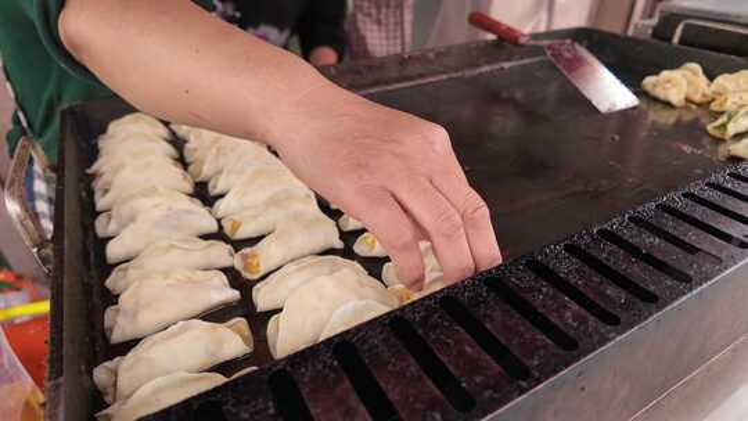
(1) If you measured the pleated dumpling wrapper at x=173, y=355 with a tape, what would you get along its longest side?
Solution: 9.0 centimetres
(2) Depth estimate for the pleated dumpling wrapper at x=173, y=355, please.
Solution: 35.7 centimetres
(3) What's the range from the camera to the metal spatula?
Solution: 68.8 centimetres
